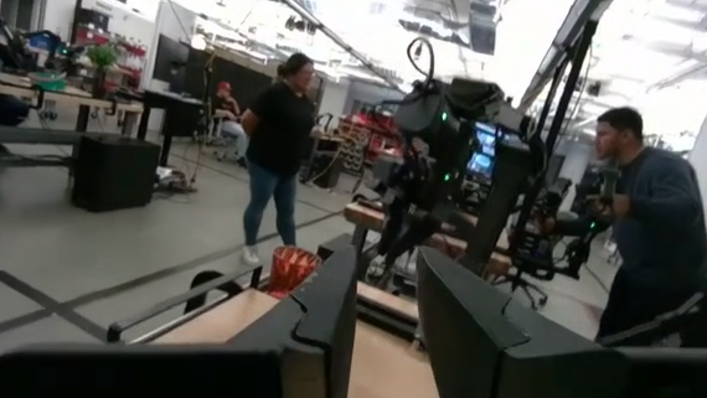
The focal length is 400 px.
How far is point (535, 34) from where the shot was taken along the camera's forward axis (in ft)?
15.148

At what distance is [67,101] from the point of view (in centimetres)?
313.8

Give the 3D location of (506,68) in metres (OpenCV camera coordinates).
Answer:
(2.025, -1.723, 5.268)

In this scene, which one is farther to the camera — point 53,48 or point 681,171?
point 53,48

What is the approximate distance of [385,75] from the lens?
5.674 metres

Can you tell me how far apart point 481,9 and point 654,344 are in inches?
180.90

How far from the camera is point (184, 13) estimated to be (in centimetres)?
521.2

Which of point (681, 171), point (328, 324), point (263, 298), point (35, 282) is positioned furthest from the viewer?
point (35, 282)

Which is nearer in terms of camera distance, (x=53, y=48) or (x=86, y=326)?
(x=86, y=326)

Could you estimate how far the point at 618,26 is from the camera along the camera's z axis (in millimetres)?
4046

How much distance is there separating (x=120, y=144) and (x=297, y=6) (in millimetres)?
3138

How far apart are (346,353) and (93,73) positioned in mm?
4356

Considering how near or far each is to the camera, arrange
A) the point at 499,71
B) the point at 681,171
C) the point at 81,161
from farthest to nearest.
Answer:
the point at 499,71, the point at 81,161, the point at 681,171

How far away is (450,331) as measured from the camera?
0.077 meters

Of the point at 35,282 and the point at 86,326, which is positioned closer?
the point at 86,326

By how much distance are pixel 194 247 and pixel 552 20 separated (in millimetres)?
4344

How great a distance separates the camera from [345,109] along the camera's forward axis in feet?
19.685

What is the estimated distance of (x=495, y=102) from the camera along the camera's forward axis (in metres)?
0.515

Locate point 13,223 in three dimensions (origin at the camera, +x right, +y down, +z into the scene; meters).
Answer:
(-2.345, 0.171, 2.750)

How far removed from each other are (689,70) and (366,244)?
14.304 feet

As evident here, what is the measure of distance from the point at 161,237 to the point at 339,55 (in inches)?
145.95

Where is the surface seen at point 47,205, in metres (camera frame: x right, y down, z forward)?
(-2.462, 0.050, 3.215)

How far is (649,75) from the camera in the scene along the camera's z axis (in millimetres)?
4565
